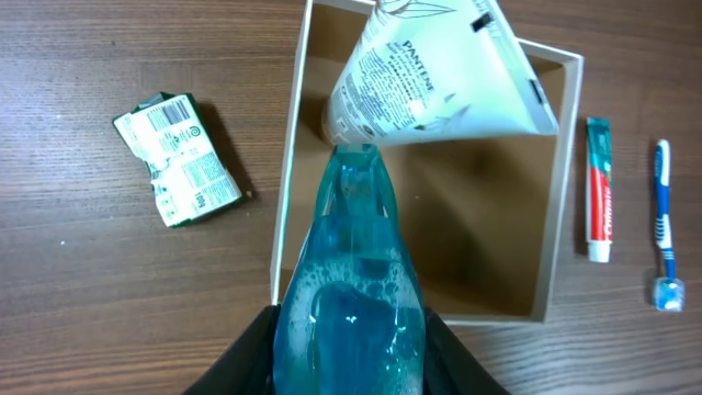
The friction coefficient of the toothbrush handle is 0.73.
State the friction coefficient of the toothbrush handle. The friction coefficient of the toothbrush handle is 0.73.
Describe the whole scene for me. A teal bottle is held by the dark gripper at the bottom of the view, above an open box with a white tube over it. A crumpled green-and-white packet lies to the left on a brown wood-grain surface. To the right are a red, white and green toothpaste tube and a blue and white toothbrush.
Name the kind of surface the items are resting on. The items are on a brown surface with a wood-grain look.
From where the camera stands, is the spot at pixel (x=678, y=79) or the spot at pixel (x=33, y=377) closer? The nearer one is the spot at pixel (x=33, y=377).
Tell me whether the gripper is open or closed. The gripper looks closed around a teal bottle.
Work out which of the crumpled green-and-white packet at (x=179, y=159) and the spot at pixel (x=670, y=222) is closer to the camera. The closer one is the crumpled green-and-white packet at (x=179, y=159).
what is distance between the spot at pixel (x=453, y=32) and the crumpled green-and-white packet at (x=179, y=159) Around 212 millimeters, point to point.
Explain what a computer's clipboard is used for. A clipboard temporarily stores copied or cut data so that it can be pasted elsewhere.
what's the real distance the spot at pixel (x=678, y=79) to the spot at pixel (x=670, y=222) It's about 155 millimeters.
